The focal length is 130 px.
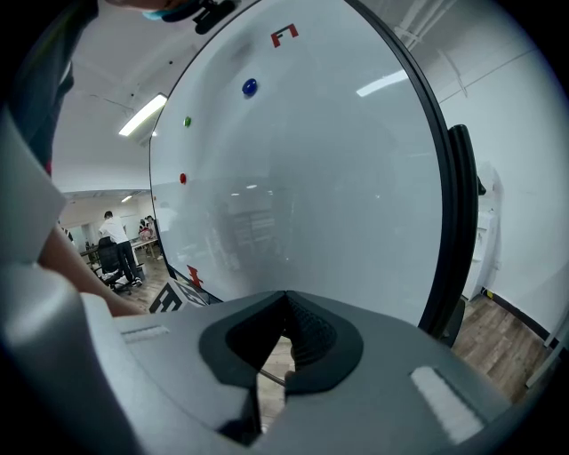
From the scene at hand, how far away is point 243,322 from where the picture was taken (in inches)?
2.37

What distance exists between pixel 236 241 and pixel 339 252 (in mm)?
194

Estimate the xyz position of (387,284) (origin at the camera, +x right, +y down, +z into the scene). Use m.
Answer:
(0.125, 0.072, 0.133)

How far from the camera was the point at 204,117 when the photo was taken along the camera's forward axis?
0.781 feet

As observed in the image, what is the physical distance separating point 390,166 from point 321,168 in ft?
0.247

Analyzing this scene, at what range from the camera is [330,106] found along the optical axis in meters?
0.121

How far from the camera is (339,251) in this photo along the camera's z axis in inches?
6.23

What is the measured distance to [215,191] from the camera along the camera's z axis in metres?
0.262

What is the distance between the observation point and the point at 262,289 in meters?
0.250

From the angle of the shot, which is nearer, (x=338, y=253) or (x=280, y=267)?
(x=338, y=253)

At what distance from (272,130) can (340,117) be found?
3.61 inches

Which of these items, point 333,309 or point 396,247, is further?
point 396,247

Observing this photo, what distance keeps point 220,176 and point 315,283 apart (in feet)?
0.852

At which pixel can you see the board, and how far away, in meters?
[293,161], 0.162 meters

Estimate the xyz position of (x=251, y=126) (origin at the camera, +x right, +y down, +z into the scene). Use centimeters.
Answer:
(-5.3, -15.7, 18.1)

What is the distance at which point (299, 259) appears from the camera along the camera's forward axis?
19.2cm

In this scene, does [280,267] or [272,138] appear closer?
[272,138]

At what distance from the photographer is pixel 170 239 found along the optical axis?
559mm
